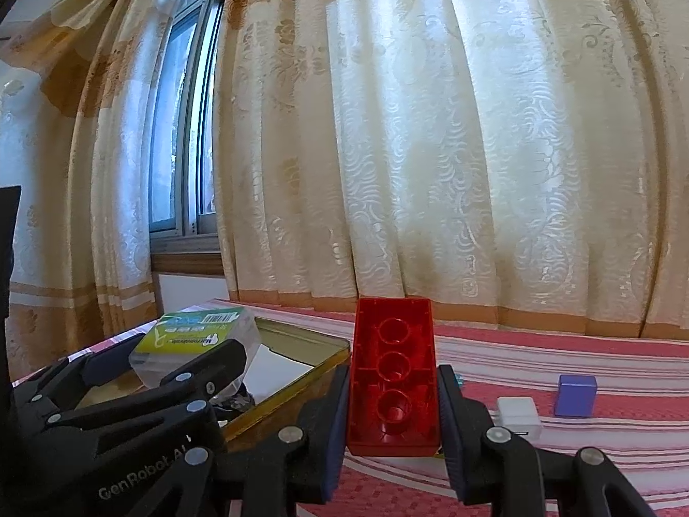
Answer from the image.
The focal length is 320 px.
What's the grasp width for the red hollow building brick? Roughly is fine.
3 centimeters.
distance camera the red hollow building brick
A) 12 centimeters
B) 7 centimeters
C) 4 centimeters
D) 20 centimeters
A
